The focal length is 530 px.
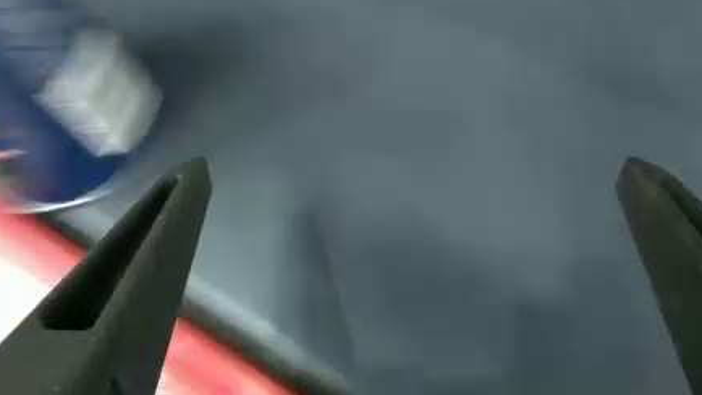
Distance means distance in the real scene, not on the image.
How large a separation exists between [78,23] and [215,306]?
9.0 centimetres

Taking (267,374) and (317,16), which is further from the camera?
(317,16)

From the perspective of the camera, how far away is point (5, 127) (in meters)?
0.14

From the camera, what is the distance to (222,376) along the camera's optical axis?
14.7cm

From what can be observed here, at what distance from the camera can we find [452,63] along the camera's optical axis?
189mm

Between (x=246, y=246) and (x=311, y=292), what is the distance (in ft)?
0.08

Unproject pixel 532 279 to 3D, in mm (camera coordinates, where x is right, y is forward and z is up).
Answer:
(54, 156, -24)

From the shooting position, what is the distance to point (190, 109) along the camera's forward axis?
0.608ft

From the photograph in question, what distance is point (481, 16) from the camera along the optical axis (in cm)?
19.7

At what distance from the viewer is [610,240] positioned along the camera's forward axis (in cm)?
16.0

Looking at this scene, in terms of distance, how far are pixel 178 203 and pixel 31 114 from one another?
0.07m

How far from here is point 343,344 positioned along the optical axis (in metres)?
0.15

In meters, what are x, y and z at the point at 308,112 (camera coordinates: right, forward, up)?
(-0.015, 0.182, 0.029)

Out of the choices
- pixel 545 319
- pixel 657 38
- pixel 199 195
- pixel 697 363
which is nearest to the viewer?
pixel 697 363

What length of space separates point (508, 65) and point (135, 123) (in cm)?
13.1

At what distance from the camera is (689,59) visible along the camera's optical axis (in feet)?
0.62

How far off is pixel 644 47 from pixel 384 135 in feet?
0.34

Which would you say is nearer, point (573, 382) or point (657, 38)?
point (573, 382)

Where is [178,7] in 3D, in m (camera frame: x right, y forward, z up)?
(-0.067, 0.206, 0.074)

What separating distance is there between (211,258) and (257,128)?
4.7 cm

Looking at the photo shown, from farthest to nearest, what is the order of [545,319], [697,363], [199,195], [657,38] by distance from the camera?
1. [657,38]
2. [545,319]
3. [199,195]
4. [697,363]

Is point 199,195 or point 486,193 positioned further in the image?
point 486,193

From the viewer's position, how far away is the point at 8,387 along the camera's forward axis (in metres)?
0.07
